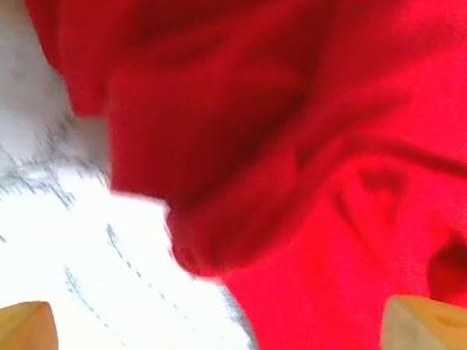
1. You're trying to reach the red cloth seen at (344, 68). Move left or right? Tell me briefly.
Right.
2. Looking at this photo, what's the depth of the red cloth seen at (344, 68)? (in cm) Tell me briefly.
12.9 cm or so.
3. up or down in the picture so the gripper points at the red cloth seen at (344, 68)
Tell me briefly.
Up, in the image.
